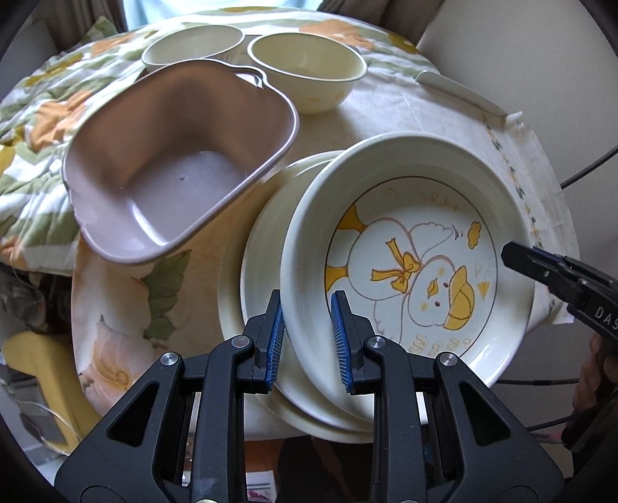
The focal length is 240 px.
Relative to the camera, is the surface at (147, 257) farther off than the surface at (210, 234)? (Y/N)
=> N
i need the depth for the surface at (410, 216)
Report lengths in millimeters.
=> 135 millimeters
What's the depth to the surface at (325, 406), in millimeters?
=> 89 millimeters
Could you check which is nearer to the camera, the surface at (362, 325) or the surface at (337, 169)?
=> the surface at (362, 325)
